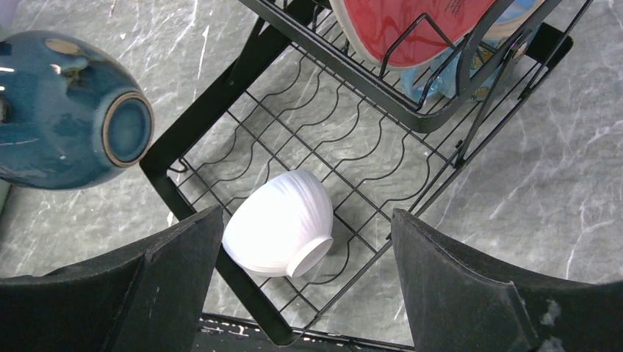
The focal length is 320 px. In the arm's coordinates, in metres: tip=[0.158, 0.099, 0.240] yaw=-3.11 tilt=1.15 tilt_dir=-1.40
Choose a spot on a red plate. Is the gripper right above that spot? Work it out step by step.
Red plate: at (375, 20)
Spot straight below the gripper: (372, 241)
Error right in the image ≈ 0.040 m
Error up in the image ≈ 0.063 m
Image right, in the arm's axes = (cos(yaw), sin(yaw)) = (cos(-3.11), sin(-3.11)) = (-1.000, -0.032)
Image up, in the arm's axes = (-sin(yaw), cos(yaw)) = (0.032, -1.000)
Move = error right × image right + error up × image up = 0.040 × (-1.000, -0.032) + 0.063 × (0.032, -1.000) = (-0.038, -0.064) m
Target = tip + move = (0.158, 0.099) + (-0.038, -0.064) = (0.120, 0.035) m
Length of the move = √((-0.038)² + (-0.064)²) = 0.074 m
Lined up (within 0.02 m)? 0.074 ≥ 0.02, so no
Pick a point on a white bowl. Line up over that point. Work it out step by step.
White bowl: at (278, 240)
Spot straight below the gripper: (372, 241)
Error right in the image ≈ -0.069 m
Error up in the image ≈ -0.005 m
Image right, in the arm's axes = (cos(yaw), sin(yaw)) = (cos(-3.11), sin(-3.11)) = (-1.000, -0.032)
Image up, in the arm's axes = (-sin(yaw), cos(yaw)) = (0.032, -1.000)
Move = error right × image right + error up × image up = -0.069 × (-1.000, -0.032) + (-0.005) × (0.032, -1.000) = (0.069, 0.007) m
Target = tip + move = (0.158, 0.099) + (0.069, 0.007) = (0.227, 0.106) m
Length of the move = √(0.069² + 0.007²) = 0.069 m
Lined up before moving (within 0.02 m)? 0.069 ≥ 0.02, so no
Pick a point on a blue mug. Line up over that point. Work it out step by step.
Blue mug: at (76, 122)
Spot straight below the gripper: (372, 241)
Error right in the image ≈ -0.165 m
Error up in the image ≈ 0.067 m
Image right, in the arm's axes = (cos(yaw), sin(yaw)) = (cos(-3.11), sin(-3.11)) = (-1.000, -0.032)
Image up, in the arm's axes = (-sin(yaw), cos(yaw)) = (0.032, -1.000)
Move = error right × image right + error up × image up = -0.165 × (-1.000, -0.032) + 0.067 × (0.032, -1.000) = (0.167, -0.062) m
Target = tip + move = (0.158, 0.099) + (0.167, -0.062) = (0.325, 0.037) m
Length of the move = √(0.167² + (-0.062)²) = 0.178 m
Lined up before moving (within 0.02 m)? 0.178 ≥ 0.02, so no
